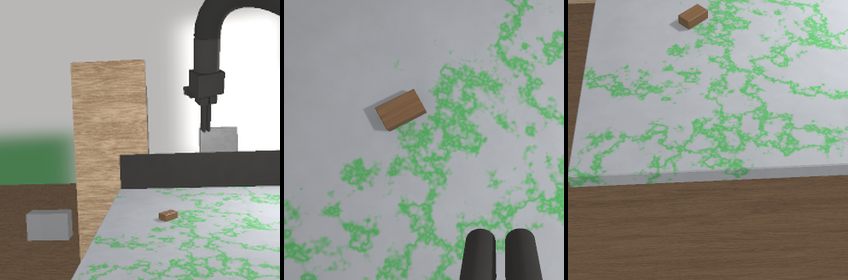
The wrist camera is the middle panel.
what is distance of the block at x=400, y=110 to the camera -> 35.9 cm
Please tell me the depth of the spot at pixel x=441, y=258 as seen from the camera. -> 35.3 cm
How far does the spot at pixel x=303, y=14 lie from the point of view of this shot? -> 40.8 cm
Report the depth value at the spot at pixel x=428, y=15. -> 39.1 cm
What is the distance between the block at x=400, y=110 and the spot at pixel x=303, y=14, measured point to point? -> 18.3 cm
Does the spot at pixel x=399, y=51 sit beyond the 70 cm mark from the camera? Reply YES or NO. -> NO
